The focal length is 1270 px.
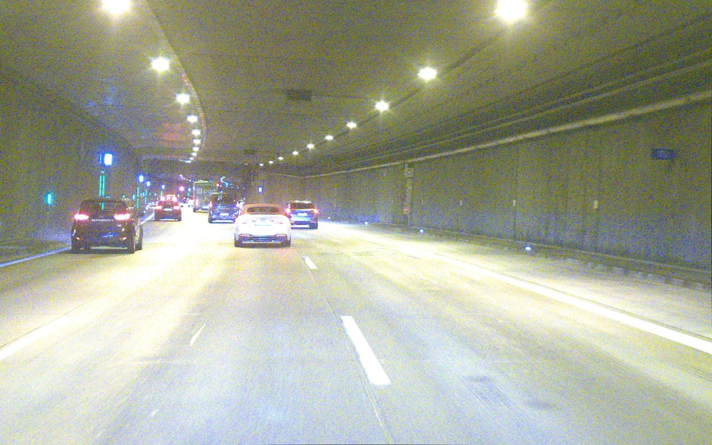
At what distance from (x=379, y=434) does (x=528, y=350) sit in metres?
4.84

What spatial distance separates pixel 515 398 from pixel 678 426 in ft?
4.84

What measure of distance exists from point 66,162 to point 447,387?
128 feet

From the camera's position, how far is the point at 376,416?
8888 millimetres

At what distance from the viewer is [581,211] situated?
35434mm

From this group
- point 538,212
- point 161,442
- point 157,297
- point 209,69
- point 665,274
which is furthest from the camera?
point 538,212

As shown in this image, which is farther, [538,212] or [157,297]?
[538,212]

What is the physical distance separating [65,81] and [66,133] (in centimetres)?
602

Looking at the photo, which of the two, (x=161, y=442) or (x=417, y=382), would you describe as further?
(x=417, y=382)

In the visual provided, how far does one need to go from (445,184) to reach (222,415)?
51552 mm

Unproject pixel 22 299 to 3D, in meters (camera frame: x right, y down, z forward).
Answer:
(-4.85, 1.19, 18.61)

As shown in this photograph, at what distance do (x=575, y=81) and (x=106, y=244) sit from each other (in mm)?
13715

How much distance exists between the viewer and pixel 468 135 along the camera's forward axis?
172ft

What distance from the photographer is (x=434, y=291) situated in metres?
20.5

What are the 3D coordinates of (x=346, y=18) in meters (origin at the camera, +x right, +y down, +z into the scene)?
(-0.14, -3.86, 24.70)

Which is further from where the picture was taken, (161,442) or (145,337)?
(145,337)

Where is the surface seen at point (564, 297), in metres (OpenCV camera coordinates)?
(3.27, 1.22, 19.66)

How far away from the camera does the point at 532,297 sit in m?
19.7

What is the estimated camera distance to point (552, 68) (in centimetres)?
3190

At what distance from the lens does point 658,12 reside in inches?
870

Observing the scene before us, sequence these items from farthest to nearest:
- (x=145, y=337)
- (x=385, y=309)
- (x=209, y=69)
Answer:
(x=209, y=69)
(x=385, y=309)
(x=145, y=337)

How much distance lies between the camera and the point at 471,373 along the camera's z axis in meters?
11.0

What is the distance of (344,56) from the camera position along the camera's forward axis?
31.4 m
